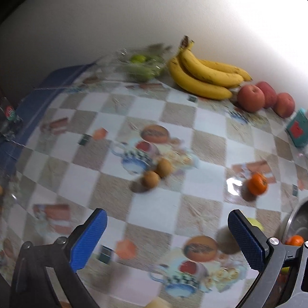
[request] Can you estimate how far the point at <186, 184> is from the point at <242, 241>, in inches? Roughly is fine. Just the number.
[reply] 6
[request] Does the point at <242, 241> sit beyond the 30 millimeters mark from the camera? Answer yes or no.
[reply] yes
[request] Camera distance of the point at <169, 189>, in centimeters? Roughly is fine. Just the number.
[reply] 21
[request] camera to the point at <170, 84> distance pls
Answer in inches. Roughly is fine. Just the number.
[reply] 14
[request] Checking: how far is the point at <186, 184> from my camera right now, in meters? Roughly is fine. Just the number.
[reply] 0.21
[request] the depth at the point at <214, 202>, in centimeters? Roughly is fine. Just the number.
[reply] 20
